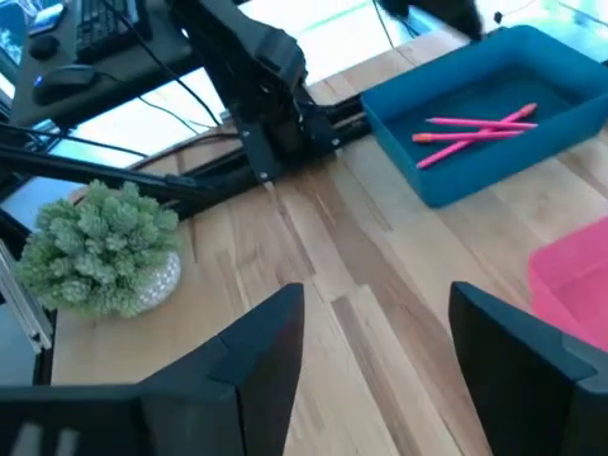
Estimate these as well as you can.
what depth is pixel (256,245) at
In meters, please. Approx. 0.516 meters
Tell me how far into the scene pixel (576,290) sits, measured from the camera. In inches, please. Approx. 14.1 inches
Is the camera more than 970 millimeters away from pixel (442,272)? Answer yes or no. No
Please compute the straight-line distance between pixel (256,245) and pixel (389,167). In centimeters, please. Approx. 19.8 centimeters
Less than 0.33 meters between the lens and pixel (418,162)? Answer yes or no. No
